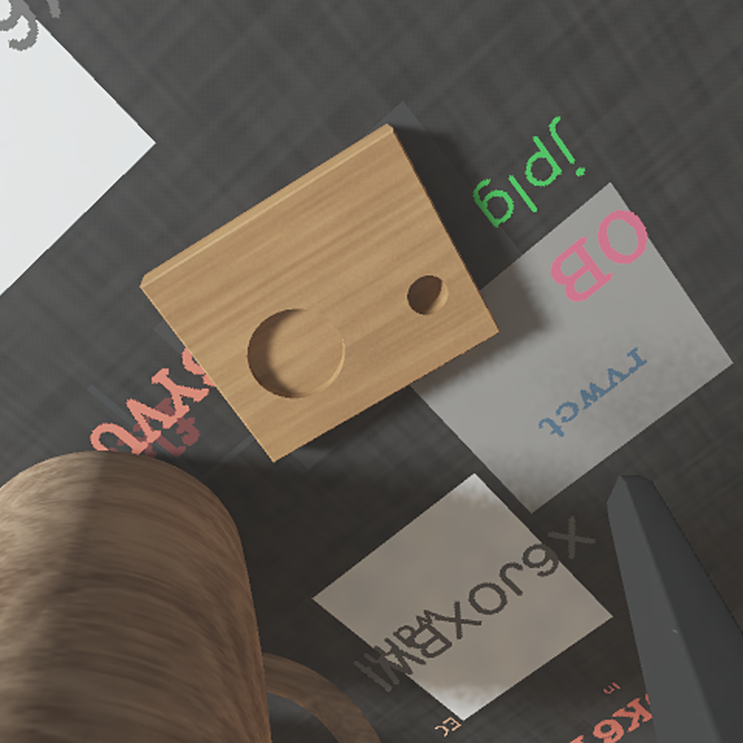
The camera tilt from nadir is 26 degrees.
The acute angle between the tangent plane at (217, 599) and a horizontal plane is 86 degrees.
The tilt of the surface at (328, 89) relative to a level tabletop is 0 degrees.
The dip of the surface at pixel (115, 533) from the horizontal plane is 85 degrees.
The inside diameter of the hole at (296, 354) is 0.9 in.
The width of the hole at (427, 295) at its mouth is 0.4 in.
